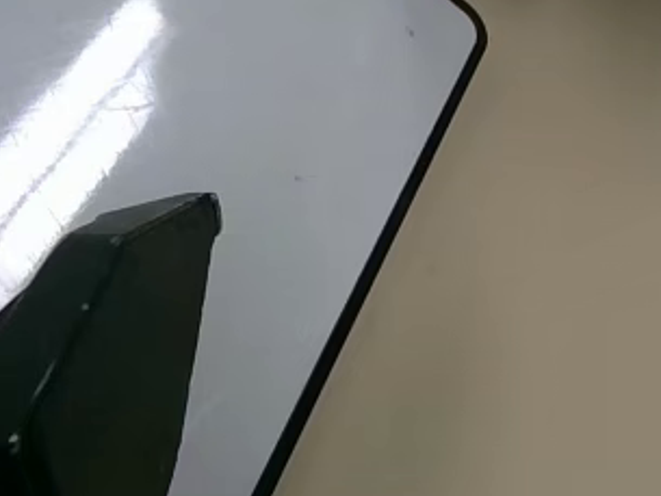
The spot at pixel (x=94, y=384) sits 7.1 centimetres from the camera.
Of the spot at pixel (x=519, y=395) and the spot at pixel (x=321, y=96), the more remote from the camera is the spot at pixel (x=321, y=96).
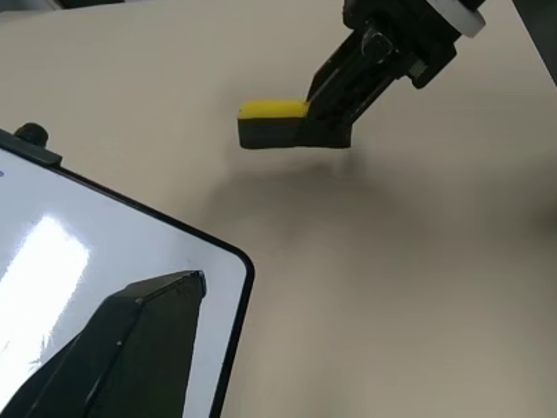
The table at (x=454, y=284) sits 26.1 centimetres from the camera.
Of the spot at pixel (x=321, y=384) and the eraser at (x=290, y=127), the more remote from the camera is the eraser at (x=290, y=127).
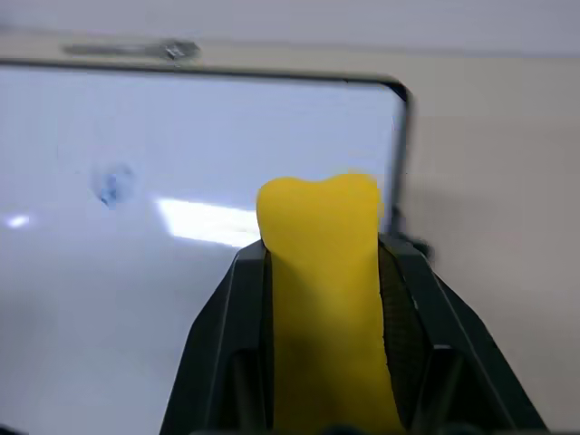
The yellow eraser at (x=322, y=273) sits 8.5 centimetres from the camera.
Of the spot at pixel (x=349, y=184) and the spot at pixel (x=443, y=326), the more remote from the camera is the spot at pixel (x=349, y=184).
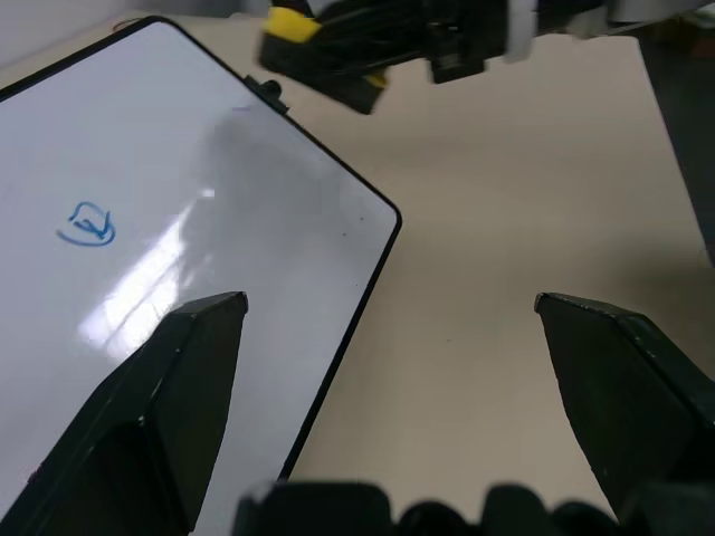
The squiggle at (x=88, y=223) sits 19.2 centimetres from the camera.
Of the spot at pixel (x=59, y=78) and the spot at pixel (x=98, y=323), the more remote from the camera is the spot at pixel (x=59, y=78).
